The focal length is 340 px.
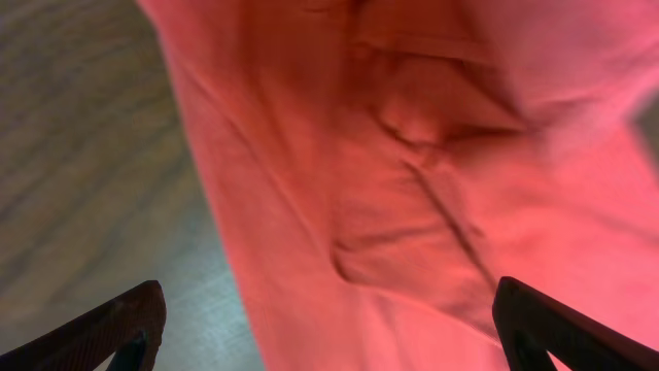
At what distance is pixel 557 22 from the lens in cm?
14.1

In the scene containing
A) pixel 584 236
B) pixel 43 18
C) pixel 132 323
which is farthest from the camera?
pixel 584 236

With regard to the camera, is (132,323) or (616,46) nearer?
(132,323)

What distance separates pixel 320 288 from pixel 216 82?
10.6 cm

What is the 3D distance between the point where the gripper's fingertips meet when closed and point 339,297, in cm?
7.3

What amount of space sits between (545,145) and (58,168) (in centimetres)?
22.2

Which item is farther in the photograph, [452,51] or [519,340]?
[452,51]

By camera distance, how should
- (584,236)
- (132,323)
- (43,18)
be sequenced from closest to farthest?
(132,323), (43,18), (584,236)

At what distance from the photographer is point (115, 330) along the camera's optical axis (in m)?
0.08

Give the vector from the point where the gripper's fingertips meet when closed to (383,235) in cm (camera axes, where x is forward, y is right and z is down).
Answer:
(6.4, 2.7, -1.1)

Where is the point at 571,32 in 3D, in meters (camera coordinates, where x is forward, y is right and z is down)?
(0.142, 0.105, -0.065)

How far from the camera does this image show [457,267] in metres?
0.16

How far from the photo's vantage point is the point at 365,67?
143 millimetres

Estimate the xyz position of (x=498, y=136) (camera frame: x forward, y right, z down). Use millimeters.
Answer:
(151, 78, -22)

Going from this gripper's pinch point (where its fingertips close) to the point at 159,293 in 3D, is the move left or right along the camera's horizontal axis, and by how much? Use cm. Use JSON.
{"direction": "left", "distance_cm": 4.8}

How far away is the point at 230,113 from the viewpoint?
5.73 inches

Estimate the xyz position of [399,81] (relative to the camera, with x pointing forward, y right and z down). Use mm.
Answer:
(145, 31, -44)

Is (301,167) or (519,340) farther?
(301,167)

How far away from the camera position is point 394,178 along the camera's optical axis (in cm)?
15.3

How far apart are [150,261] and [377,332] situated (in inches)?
4.59

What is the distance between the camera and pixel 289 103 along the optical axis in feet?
0.47

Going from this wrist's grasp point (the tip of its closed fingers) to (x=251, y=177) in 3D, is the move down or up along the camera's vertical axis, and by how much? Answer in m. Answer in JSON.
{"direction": "up", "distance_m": 0.038}

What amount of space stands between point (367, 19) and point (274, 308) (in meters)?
0.14

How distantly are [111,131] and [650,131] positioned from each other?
0.799 ft

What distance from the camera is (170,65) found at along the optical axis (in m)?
0.14

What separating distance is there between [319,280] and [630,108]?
6.42 inches

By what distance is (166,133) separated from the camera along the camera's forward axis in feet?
0.48
